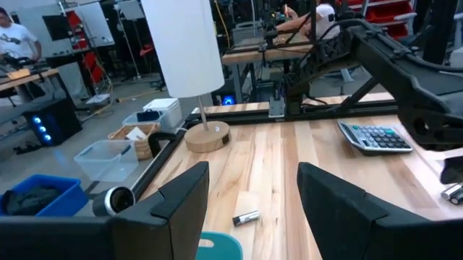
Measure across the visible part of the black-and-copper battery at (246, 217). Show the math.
Physical size ≈ 5.0 cm
Opposite edges: (233, 222), (259, 213)
Size in the image = √((259 - 233)² + (222 - 213)²) = 28 px
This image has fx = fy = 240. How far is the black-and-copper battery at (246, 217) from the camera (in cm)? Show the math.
Depth = focal length · physical size / size in the image = 240 · 5.0 / 28 = 42.9 cm
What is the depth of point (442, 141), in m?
0.229
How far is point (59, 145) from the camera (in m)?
3.100
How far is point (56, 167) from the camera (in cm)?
258.3
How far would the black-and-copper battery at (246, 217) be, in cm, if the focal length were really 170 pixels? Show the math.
Depth = focal length · physical size / size in the image = 170 · 5.0 / 28 = 30.4 cm
